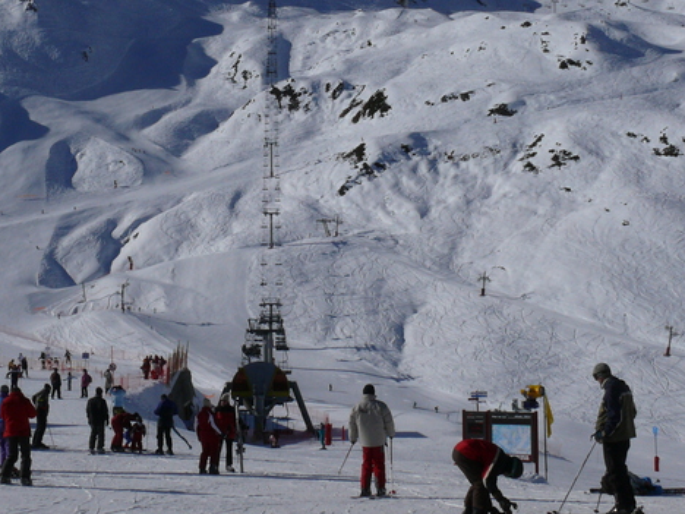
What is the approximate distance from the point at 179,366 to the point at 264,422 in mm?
15472

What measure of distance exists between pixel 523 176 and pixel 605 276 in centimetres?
1752

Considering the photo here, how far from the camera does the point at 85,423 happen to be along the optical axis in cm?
2566

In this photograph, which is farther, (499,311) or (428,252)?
(428,252)

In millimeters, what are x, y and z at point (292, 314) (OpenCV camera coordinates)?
(-3222, 3607, 62561)

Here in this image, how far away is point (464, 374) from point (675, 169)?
32.6 meters

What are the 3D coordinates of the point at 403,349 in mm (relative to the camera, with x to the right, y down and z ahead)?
(3551, 5392, 58189)

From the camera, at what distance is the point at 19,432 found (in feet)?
42.8

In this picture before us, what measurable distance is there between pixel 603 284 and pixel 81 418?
43160mm

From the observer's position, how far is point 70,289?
79435mm

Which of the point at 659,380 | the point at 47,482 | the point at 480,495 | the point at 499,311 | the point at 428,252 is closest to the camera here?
the point at 480,495

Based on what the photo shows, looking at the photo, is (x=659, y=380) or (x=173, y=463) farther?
(x=659, y=380)

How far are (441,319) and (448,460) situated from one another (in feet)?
119

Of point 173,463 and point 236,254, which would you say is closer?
point 173,463

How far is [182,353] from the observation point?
48.8 meters

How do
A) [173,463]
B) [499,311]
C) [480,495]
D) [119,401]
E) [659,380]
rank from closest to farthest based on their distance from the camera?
[480,495]
[173,463]
[119,401]
[659,380]
[499,311]

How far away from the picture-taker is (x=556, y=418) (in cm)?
4398

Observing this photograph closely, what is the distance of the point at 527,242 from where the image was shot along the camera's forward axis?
7051cm

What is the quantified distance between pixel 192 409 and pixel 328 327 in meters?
34.0

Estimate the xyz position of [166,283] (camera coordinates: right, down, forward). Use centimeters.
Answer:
(-1268, 188, 7037)

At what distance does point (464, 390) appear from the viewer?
5108 cm

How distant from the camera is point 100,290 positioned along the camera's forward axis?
74.4 meters

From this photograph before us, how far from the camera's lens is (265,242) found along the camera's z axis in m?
78.1
